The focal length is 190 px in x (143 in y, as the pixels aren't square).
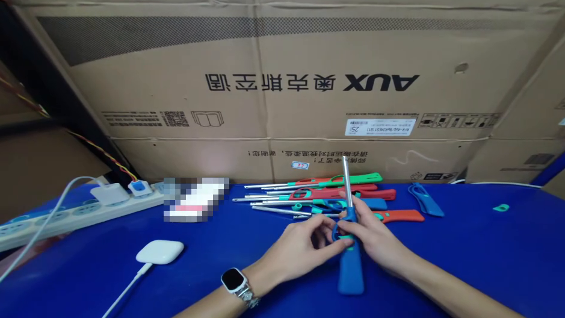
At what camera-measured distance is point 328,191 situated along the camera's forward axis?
42.1 centimetres

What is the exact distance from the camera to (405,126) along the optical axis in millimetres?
396

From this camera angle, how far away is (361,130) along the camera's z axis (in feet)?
1.345

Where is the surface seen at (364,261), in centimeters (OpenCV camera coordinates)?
(11.6, 19.2, 24.8)

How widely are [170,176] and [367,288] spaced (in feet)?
1.762

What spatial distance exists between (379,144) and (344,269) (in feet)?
1.115

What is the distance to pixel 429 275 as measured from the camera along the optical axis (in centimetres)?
18.5

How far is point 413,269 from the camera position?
7.53 inches

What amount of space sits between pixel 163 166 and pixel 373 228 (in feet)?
1.702

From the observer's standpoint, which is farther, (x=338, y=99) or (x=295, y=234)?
(x=338, y=99)

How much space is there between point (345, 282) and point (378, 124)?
0.376m

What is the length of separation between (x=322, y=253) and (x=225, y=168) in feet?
1.189

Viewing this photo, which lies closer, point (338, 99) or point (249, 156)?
point (338, 99)

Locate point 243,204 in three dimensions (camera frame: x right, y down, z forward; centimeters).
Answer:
(-8.5, 13.5, 43.1)

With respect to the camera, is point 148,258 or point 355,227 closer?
point 355,227

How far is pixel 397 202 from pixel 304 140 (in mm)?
291

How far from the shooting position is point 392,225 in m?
0.356

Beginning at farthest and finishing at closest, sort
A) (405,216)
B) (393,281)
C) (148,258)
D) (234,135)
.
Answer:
(234,135)
(405,216)
(148,258)
(393,281)

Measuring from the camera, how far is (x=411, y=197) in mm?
430

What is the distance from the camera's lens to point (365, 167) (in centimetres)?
47.6

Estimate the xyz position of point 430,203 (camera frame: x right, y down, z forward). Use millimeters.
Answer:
(331, 129, 389)

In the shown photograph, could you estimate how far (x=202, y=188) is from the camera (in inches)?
17.71

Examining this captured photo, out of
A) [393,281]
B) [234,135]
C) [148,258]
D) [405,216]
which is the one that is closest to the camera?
[393,281]
